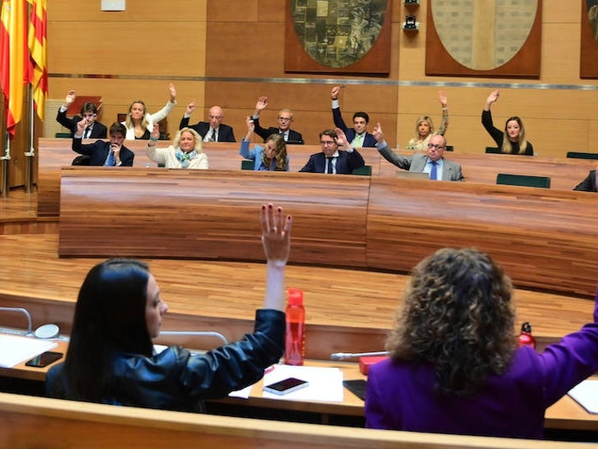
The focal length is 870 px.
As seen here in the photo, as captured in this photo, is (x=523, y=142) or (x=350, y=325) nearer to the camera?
(x=350, y=325)

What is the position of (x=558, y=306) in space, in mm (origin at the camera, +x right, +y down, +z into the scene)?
(1521, 482, 5173)

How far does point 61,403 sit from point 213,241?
4.46 metres

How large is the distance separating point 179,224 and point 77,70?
5808mm

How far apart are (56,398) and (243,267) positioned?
4.03 metres

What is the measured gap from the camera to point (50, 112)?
36.2 ft

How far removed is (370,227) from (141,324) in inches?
164

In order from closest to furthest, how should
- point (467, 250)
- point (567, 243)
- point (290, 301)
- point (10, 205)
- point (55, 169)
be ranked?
point (467, 250) → point (290, 301) → point (567, 243) → point (55, 169) → point (10, 205)

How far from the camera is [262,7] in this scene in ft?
35.0

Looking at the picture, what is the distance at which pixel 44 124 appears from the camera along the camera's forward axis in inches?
434

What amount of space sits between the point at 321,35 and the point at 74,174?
5.08 metres

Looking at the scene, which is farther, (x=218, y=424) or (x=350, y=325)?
(x=350, y=325)

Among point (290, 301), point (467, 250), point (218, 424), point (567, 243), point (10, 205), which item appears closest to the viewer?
point (218, 424)

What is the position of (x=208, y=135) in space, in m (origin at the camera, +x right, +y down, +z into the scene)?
(-1.00, -0.98, 9.48)

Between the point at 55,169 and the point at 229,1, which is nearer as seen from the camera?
the point at 55,169

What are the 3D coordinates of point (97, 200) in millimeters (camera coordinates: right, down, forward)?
(-1435, -172, 6123)

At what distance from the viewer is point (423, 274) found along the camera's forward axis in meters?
1.92

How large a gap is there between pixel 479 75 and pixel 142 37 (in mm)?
4243

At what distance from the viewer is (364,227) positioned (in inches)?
237

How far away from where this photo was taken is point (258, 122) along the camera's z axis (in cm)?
962

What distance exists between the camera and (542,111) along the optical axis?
33.1 feet

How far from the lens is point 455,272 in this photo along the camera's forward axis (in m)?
1.87

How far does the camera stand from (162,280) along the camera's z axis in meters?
5.47
